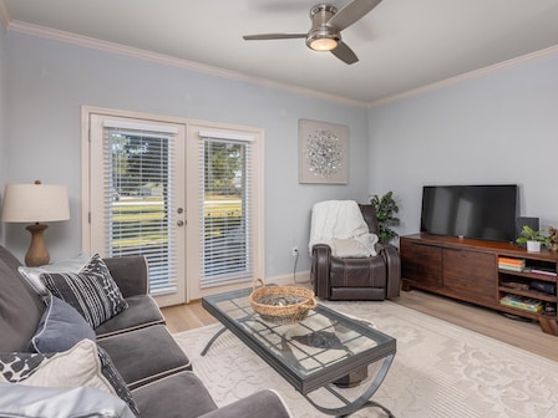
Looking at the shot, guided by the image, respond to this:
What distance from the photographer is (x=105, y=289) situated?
192cm

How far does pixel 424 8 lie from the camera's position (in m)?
2.25

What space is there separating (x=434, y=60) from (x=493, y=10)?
89 centimetres

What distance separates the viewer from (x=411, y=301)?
3.40 m

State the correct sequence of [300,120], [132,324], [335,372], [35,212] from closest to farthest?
1. [335,372]
2. [132,324]
3. [35,212]
4. [300,120]

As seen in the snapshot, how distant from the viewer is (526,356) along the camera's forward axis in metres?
2.24

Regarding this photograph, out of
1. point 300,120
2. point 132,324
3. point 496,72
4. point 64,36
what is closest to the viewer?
point 132,324

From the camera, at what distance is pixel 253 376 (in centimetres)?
208

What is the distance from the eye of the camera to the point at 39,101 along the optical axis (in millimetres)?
2713

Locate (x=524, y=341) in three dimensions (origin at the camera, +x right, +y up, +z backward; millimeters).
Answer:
(1928, -1030, -2479)

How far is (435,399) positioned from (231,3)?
2.89 m

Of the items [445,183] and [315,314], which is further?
[445,183]

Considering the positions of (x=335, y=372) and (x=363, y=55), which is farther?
(x=363, y=55)

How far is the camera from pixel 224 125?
3543mm

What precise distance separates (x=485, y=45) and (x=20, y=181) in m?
4.23

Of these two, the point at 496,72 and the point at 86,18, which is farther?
the point at 496,72

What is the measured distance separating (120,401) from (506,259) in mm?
3217

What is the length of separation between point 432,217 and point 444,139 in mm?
954

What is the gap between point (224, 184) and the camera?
3.61m

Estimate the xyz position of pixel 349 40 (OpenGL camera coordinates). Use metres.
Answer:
(0.64, 1.52, -2.77)

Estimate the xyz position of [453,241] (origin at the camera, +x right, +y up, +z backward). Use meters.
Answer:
(1.87, -0.34, -3.34)

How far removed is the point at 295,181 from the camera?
4.12 metres

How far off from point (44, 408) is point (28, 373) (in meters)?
0.30
